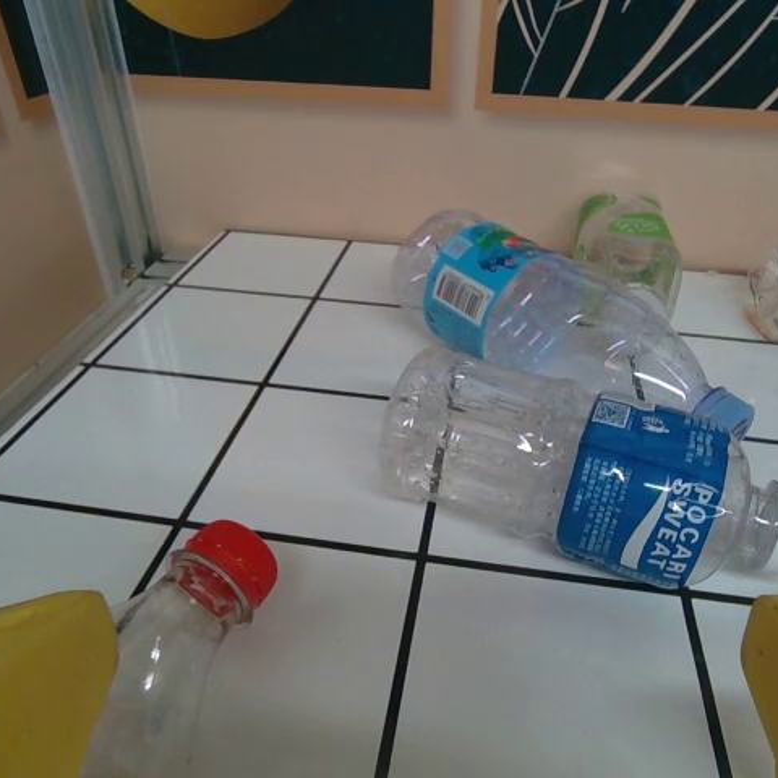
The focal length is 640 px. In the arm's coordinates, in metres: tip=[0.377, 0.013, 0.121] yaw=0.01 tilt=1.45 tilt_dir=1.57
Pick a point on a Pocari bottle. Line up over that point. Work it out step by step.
Pocari bottle: at (602, 477)
Going straight down, the gripper lands: below the picture
Offset right in the picture ~ 0.061 m
Offset up in the picture ~ 0.102 m
Picture right, in the arm's axes = (cos(yaw), sin(yaw)) = (cos(0.01), sin(0.01)) = (1.000, 0.010)
Picture up, in the arm's axes = (-sin(yaw), cos(yaw)) = (-0.010, 1.000)
Move = offset right * picture right + offset up * picture up = 0.061 * (1.000, 0.010) + 0.102 * (-0.010, 1.000) = (0.060, 0.103) m
New position = tip + move = (0.377, 0.013) + (0.060, 0.103) = (0.437, 0.116) m
Distance to move = sqrt(0.060**2 + 0.103**2) = 0.119 m
Lined up to begin with (within 0.02 m)? 0.119 >= 0.02, so no
